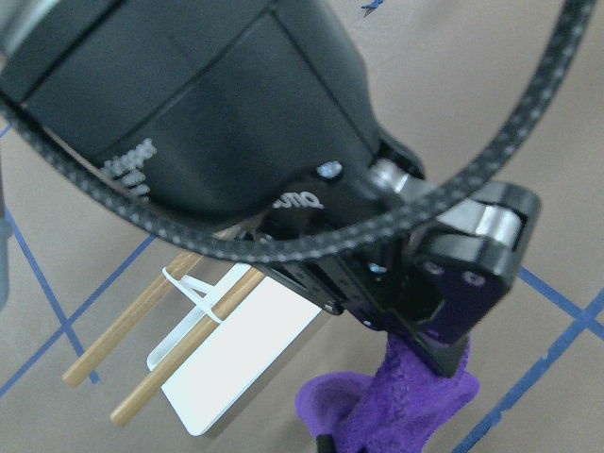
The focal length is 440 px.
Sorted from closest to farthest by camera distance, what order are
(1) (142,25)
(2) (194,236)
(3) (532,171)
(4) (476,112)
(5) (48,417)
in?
1. (1) (142,25)
2. (2) (194,236)
3. (3) (532,171)
4. (4) (476,112)
5. (5) (48,417)

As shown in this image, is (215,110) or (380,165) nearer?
(215,110)

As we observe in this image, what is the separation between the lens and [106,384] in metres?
0.500

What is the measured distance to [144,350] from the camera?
19.62 inches

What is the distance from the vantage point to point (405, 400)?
0.205 m

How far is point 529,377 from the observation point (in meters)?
0.362

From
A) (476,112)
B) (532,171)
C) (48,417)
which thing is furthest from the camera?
(48,417)

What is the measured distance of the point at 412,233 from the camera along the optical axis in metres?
0.132

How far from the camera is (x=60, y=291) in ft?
1.886

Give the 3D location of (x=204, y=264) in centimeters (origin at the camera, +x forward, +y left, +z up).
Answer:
(51.3, 11.6, -4.7)

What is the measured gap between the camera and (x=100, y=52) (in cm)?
8.6

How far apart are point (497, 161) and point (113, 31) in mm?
80

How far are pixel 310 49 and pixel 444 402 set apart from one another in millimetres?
193

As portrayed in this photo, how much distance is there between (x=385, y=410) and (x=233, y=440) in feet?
0.908

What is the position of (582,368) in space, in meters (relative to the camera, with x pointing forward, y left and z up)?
(0.352, -0.226, -0.116)

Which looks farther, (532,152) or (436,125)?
(436,125)

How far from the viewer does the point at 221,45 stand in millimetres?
87

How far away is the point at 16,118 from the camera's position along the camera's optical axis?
0.320ft

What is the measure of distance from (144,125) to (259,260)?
4.0cm

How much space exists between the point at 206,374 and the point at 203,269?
11.8 centimetres

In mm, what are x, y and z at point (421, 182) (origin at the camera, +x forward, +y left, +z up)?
(120, -32, 12)

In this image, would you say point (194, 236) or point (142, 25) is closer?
point (142, 25)

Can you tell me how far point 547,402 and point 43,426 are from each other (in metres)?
0.535
